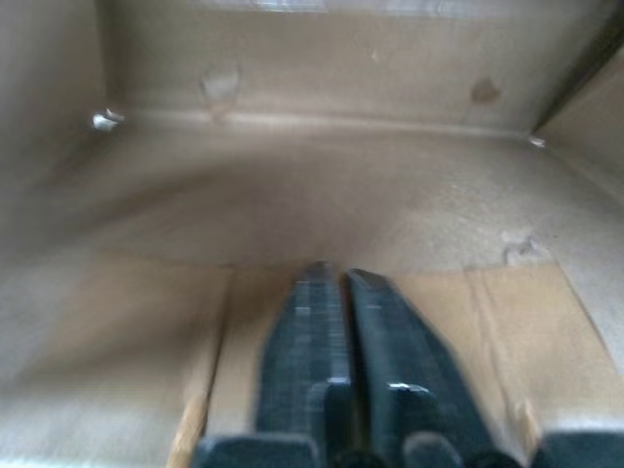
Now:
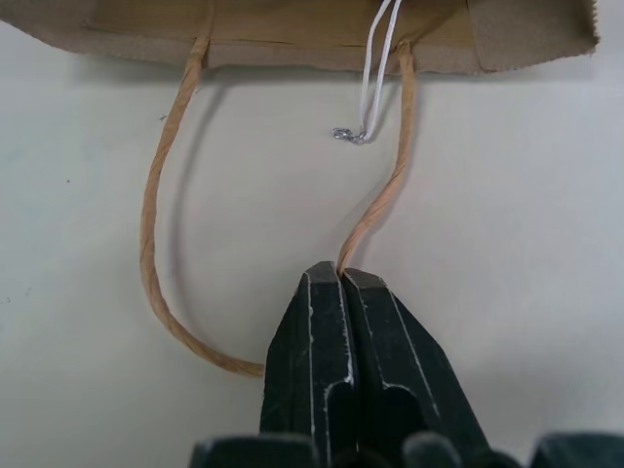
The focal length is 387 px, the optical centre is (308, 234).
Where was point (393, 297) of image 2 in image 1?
on the gripper
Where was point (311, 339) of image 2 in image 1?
on the gripper
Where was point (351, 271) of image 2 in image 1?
on the gripper
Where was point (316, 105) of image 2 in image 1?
out of view
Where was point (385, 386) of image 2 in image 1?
on the gripper
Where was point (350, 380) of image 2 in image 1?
on the gripper
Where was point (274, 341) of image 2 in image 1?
on the gripper
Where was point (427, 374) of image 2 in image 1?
on the gripper
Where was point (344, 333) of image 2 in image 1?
on the gripper
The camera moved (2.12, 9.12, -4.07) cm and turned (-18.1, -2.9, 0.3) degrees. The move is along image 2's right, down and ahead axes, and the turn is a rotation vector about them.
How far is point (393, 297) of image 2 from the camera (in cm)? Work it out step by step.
Same point in image 1: it moves with the camera, so can't triangulate
Depth by eye ≈ 7.7 cm
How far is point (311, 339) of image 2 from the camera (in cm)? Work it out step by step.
Same point in image 1: it moves with the camera, so can't triangulate
Depth by eye ≈ 6.5 cm
